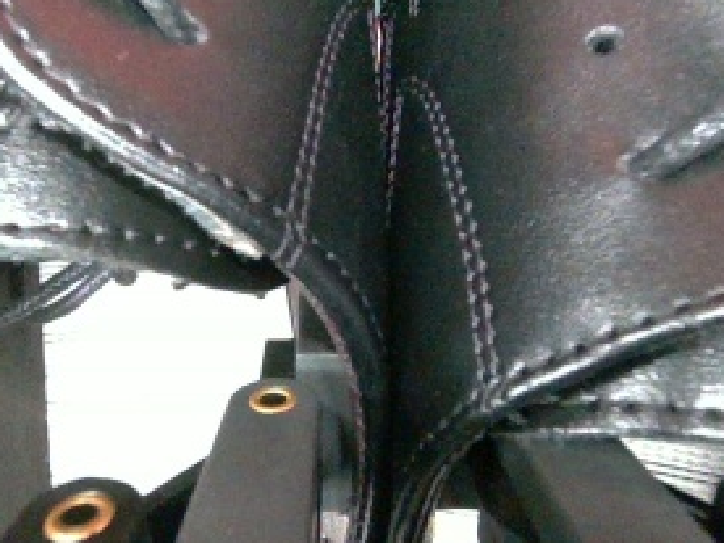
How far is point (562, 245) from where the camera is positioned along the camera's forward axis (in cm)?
6.8

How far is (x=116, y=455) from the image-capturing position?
41.7cm

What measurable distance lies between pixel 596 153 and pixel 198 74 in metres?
0.049

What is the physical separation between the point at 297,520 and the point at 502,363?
28mm

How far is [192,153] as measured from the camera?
2.42 inches

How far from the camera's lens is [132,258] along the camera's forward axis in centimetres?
5.9

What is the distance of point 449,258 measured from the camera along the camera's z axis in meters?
0.077

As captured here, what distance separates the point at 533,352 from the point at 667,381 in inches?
0.56

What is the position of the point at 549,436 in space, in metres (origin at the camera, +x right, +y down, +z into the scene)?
(0.022, 0.019, 0.068)

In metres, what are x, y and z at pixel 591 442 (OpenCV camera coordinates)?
(0.027, 0.020, 0.068)

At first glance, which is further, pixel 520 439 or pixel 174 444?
pixel 174 444

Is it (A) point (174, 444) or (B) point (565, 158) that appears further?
(A) point (174, 444)

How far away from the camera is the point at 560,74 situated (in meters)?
0.076

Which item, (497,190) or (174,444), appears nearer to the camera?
(497,190)

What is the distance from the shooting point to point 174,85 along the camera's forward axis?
0.063m

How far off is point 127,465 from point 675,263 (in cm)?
43.8

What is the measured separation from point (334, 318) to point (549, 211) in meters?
0.029

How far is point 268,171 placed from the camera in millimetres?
67

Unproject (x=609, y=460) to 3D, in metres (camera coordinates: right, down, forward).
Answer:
(0.027, 0.021, 0.065)

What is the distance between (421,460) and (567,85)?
0.052 meters

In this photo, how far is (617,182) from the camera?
2.71 inches
